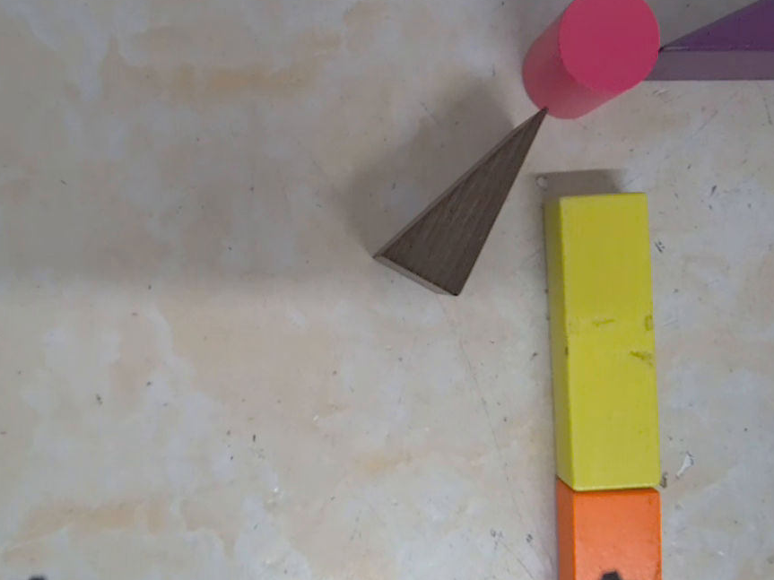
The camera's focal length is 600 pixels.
Prompt: Can the hand, opened 5 cm, get around the yellow wooden bar at <597, 228>? Yes or no?
Response: Yes.

Prompt: What's the range from the camera to the yellow wooden bar at <597, 228>?
Response: The camera is 19.1 cm from the yellow wooden bar at <597, 228>.

Prompt: How far apart, point to point, are the yellow wooden bar at <597, 228> and the orange bar at <609, 523>?
Response: They're about 8.8 cm apart.

Prompt: Tell me how far into the scene the orange bar at <609, 523> sits, measured from the camera.
Response: I'd say 19.2 cm.

